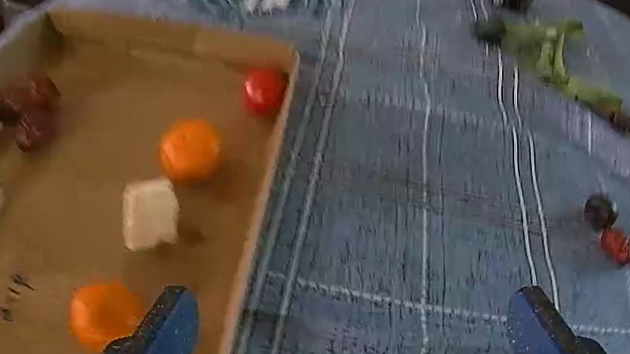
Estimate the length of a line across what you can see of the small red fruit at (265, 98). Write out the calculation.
Physical span ≈ 3.0 cm
Edges: (265, 68), (265, 115)
Span in pixels = 115 − 68 = 47 px
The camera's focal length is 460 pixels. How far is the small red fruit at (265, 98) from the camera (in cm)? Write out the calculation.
Distance = focal length × physical span ÷ span in pixels = 460 × 3.0 ÷ 47 = 29.4 cm
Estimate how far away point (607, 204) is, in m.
0.297
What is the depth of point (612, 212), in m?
0.294
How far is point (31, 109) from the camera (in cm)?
22.7
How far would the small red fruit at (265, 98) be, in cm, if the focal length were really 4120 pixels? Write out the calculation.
Distance = focal length × physical span ÷ span in pixels = 4120 × 3.0 ÷ 47 = 263.0 cm
